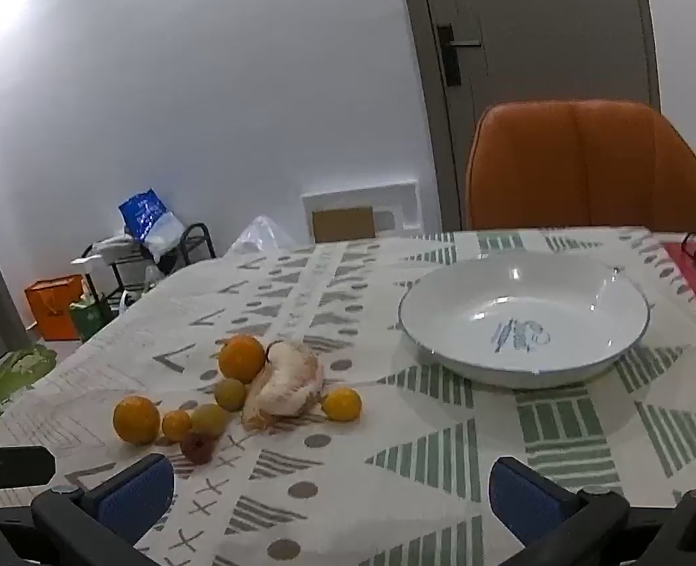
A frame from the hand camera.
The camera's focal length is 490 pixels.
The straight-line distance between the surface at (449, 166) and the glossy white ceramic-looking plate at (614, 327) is 59.9 in.
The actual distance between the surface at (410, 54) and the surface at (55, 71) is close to 65.4 in.
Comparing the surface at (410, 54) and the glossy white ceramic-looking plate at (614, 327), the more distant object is the surface at (410, 54).
